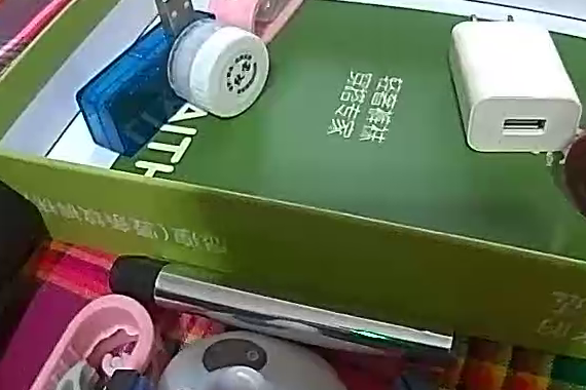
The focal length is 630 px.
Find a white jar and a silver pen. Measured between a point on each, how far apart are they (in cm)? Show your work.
White jar: pixel (224, 70), depth ≈ 17.8 cm
Silver pen: pixel (289, 306), depth ≈ 13.2 cm
Gap across the image ≈ 6.4 cm
Depth gap = 17.8 − 13.2 = 4.6 cm
Distance = √(gap across the image² + depth gap²) = √(6.4² + 4.6²) = 7.9 cm
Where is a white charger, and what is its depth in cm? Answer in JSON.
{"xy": [515, 90], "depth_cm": 15.7}
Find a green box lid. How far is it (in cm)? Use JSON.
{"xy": [229, 260], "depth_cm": 14.5}
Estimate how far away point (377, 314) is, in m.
0.142
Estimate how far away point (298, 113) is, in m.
0.191
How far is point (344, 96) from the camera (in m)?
0.193
